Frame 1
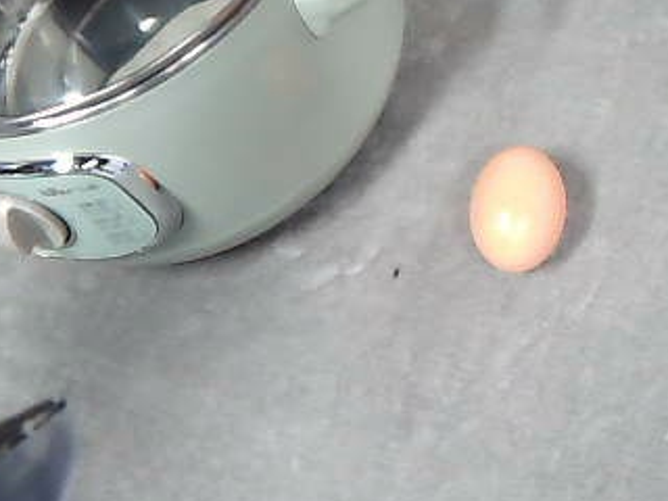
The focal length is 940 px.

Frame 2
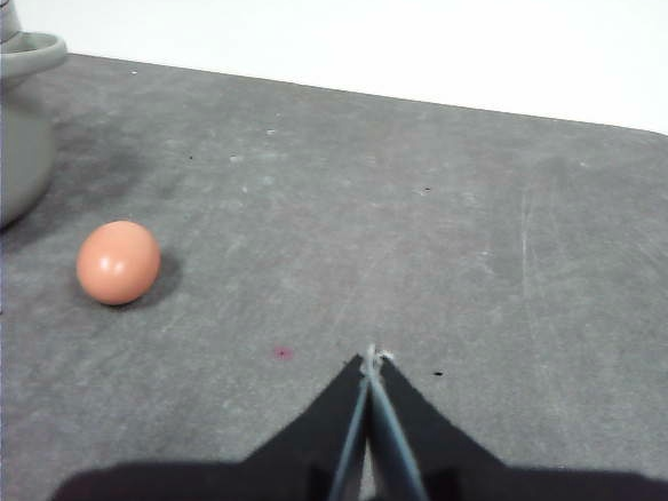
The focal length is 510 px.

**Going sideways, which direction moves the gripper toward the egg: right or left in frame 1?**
Right.

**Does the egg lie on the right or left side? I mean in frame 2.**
Left.

